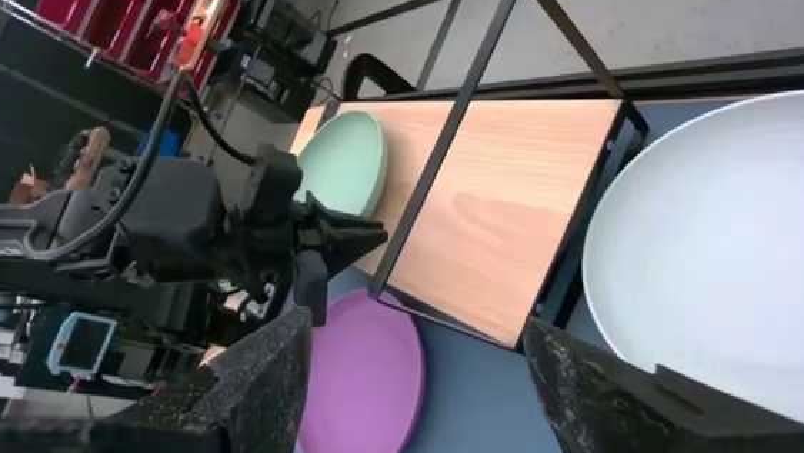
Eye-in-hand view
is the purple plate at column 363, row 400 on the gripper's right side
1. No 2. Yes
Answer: 1.
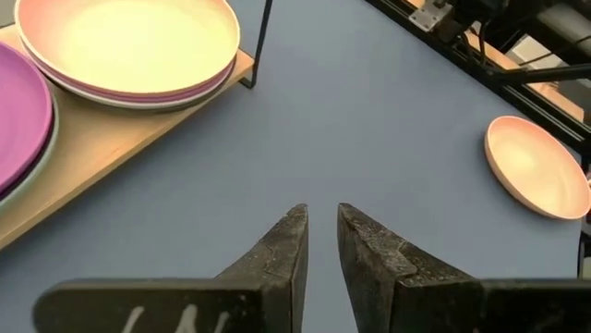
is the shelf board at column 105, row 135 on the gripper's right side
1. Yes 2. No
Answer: 2.
